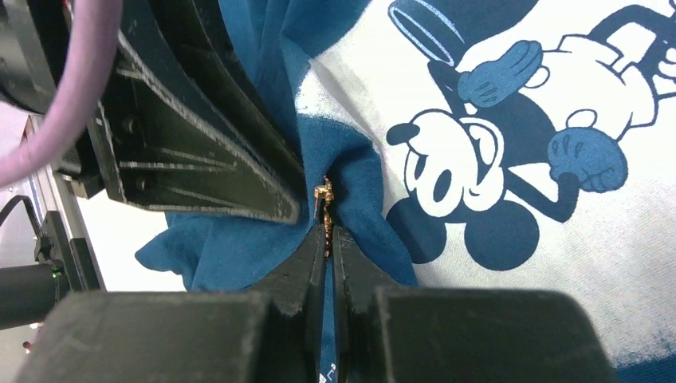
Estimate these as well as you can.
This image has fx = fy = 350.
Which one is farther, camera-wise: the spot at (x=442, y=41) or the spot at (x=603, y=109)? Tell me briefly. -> The spot at (x=442, y=41) is the farther one.
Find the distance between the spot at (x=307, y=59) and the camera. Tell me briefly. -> Approximately 7 inches.
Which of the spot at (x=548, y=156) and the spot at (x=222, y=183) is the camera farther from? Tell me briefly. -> That's the spot at (x=222, y=183).
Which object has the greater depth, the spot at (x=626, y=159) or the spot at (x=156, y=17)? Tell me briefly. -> Looks like the spot at (x=156, y=17).
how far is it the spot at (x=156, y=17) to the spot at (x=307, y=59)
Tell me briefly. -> It comes to 3 inches.
